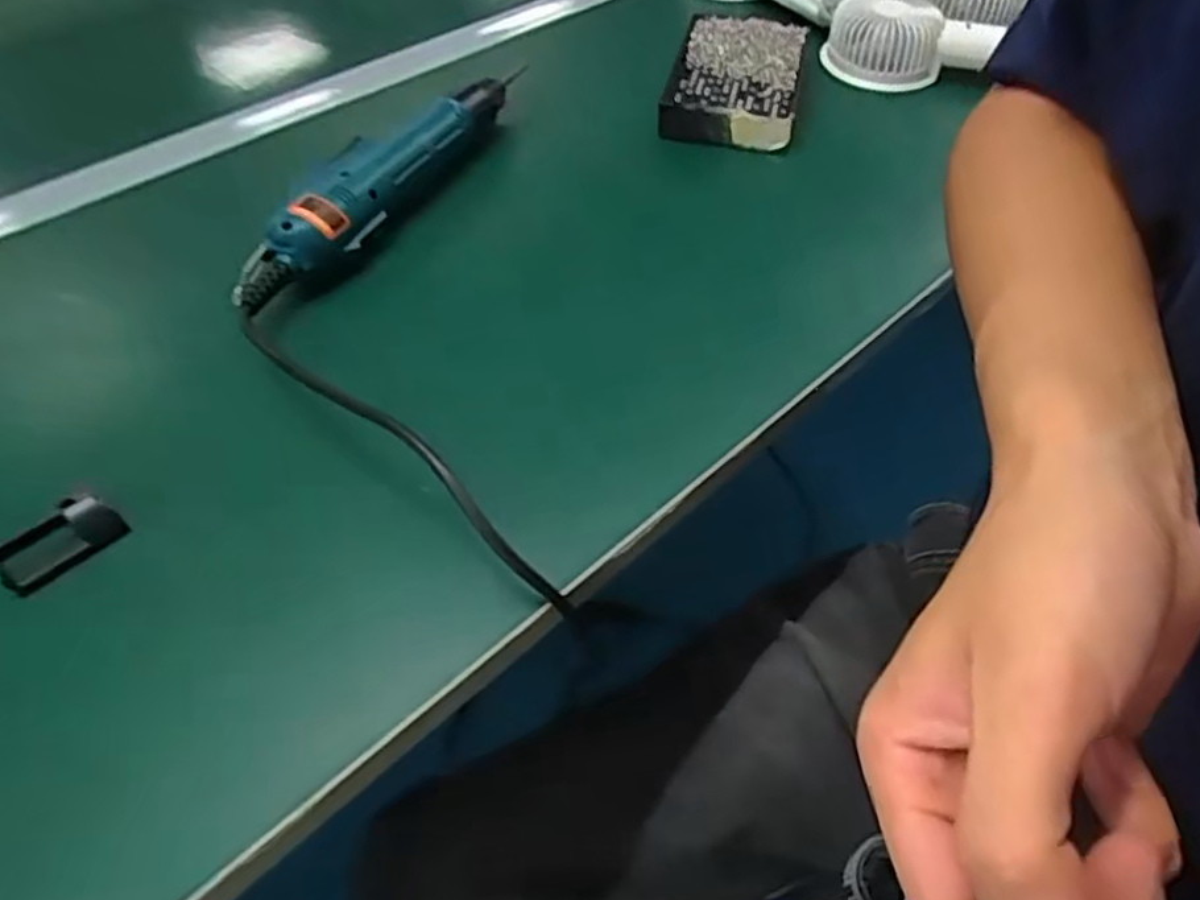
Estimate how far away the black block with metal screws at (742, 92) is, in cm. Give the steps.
Endpoints: (670, 73), (800, 90)
Real size ≈ 9.3 cm
Size in the image = √((800 - 670)² + (90 - 73)²) = 131 px
Focal length ≈ 820 px
Distance = focal length × real size / size in the image = 820 × 9.3 / 131 = 58.2 cm
